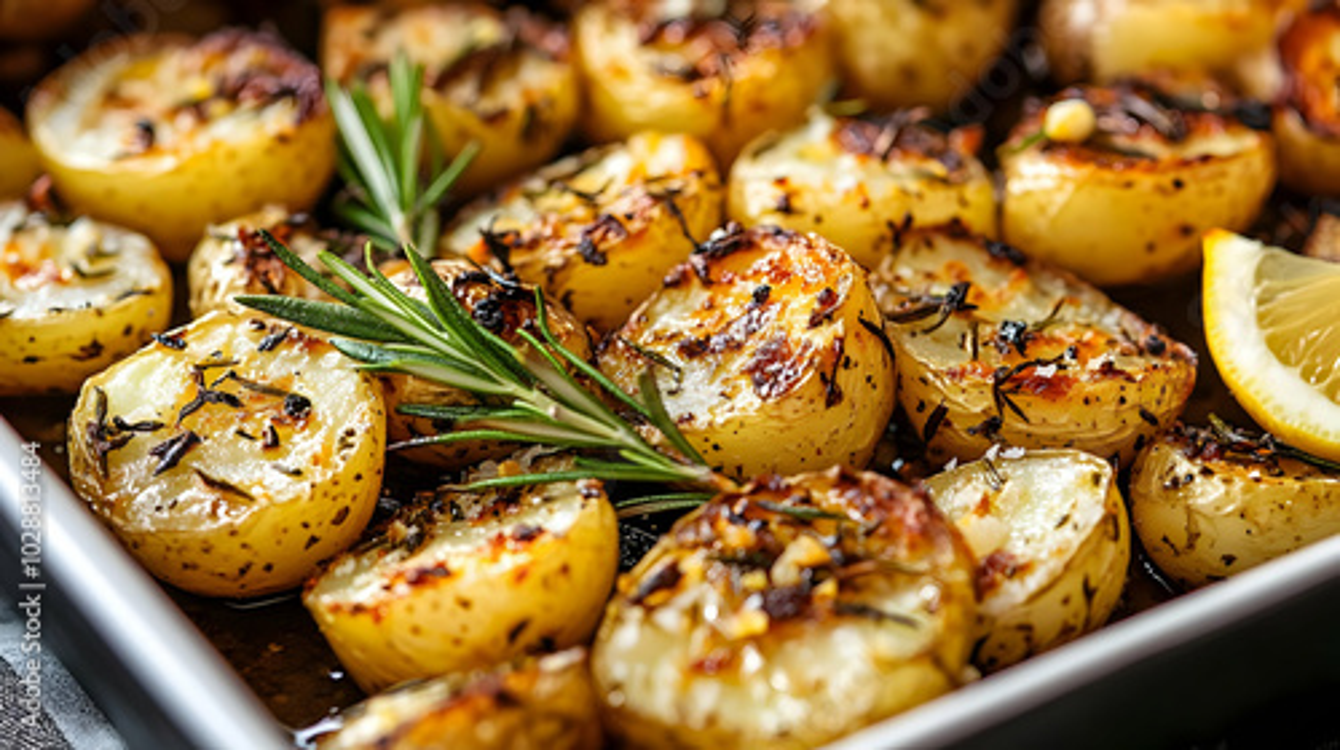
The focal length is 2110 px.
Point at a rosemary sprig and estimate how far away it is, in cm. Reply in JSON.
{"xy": [489, 373], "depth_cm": 29.4}
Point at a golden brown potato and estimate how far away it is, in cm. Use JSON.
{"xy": [1022, 352], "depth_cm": 31.0}
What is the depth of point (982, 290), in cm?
32.5
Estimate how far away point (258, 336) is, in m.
0.31
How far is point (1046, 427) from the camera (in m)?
0.30
